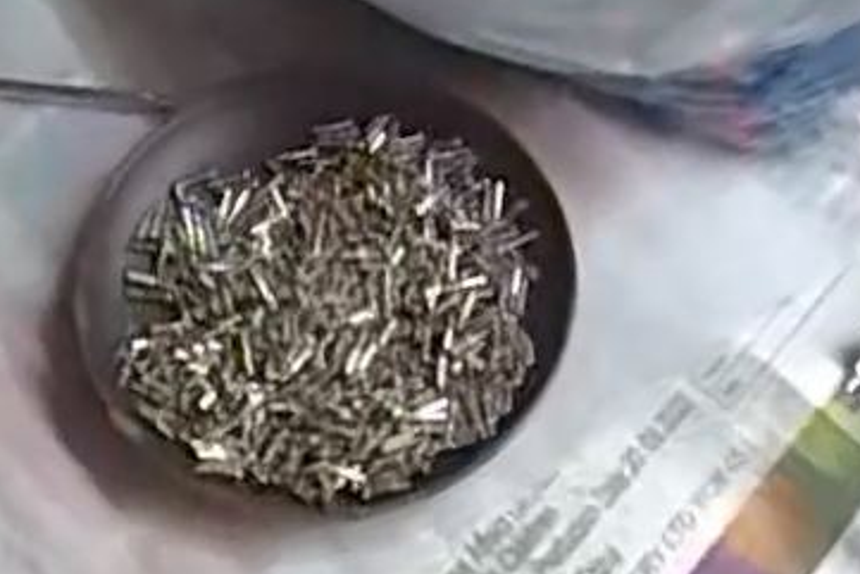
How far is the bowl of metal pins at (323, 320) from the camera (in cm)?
36.3
